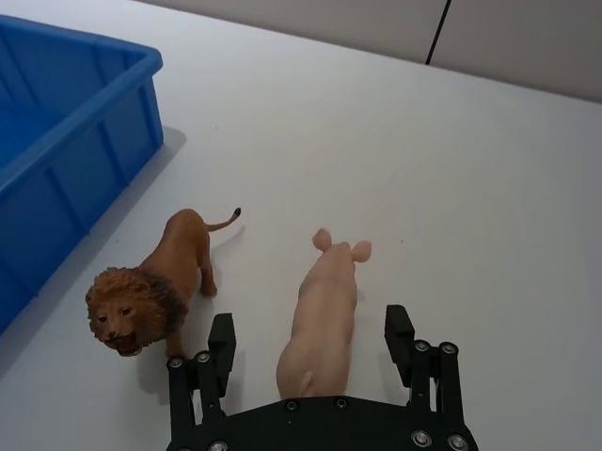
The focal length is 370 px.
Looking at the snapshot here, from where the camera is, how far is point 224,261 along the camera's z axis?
0.226 m

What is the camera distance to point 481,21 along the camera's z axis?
0.423 m

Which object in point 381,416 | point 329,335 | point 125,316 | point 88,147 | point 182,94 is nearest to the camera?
point 381,416

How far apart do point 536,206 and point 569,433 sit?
0.170m

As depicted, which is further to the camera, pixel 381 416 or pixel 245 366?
pixel 245 366

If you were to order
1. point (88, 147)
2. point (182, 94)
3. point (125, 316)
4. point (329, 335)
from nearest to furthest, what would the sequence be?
point (125, 316)
point (329, 335)
point (88, 147)
point (182, 94)

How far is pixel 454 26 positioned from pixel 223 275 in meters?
0.411

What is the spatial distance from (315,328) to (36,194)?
0.152m

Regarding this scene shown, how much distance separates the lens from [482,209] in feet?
0.916

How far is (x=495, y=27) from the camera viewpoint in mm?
423

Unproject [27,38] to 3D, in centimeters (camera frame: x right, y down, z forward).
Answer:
(-19.7, -13.5, 26.3)

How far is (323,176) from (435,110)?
0.163 metres

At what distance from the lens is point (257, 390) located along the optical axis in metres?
0.178

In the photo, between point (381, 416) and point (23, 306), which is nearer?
point (381, 416)

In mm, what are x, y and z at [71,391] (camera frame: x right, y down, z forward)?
(-107, 77, 170)

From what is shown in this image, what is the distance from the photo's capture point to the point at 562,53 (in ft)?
1.373

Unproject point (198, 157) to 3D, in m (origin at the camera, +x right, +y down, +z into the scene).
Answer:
(-0.082, -0.054, 0.289)

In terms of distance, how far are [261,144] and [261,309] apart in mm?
154

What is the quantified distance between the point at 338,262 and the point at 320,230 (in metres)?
0.048

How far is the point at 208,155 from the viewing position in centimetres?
29.2

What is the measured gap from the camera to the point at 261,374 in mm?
183

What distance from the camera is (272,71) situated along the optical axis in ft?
1.293

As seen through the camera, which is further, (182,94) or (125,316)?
(182,94)
